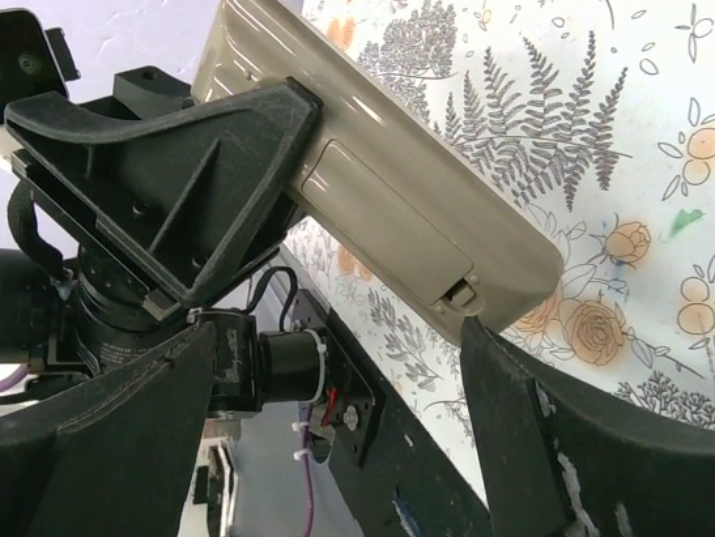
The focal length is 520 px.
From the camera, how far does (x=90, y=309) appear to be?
0.781ft

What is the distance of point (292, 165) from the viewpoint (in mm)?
157

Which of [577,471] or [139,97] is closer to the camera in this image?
[577,471]

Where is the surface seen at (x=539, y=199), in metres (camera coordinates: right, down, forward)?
(0.087, -0.033, 0.247)

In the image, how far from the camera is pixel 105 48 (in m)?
0.561

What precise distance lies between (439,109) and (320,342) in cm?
21.9

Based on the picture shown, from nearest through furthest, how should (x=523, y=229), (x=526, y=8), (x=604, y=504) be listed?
(x=604, y=504), (x=523, y=229), (x=526, y=8)

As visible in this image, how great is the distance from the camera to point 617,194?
209mm

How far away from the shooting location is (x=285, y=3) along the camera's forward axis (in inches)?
5.98

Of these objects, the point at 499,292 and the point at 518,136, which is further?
the point at 518,136

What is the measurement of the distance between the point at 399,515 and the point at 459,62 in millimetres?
295

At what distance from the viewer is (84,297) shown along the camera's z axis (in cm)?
23.8

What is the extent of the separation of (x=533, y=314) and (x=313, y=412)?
285 mm

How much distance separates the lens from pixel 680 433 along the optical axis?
0.073 meters

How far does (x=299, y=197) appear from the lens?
169 millimetres

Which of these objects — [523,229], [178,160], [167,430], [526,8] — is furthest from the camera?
[526,8]

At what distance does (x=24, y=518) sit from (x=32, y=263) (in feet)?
0.696

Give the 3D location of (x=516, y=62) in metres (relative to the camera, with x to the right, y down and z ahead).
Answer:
(0.082, -0.107, 0.266)

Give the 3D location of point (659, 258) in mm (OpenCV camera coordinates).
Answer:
(112, -4, 192)

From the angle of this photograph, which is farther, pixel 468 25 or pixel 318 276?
pixel 318 276

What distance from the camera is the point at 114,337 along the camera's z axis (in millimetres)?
246

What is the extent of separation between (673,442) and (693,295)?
13.7cm

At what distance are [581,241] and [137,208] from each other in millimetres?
181
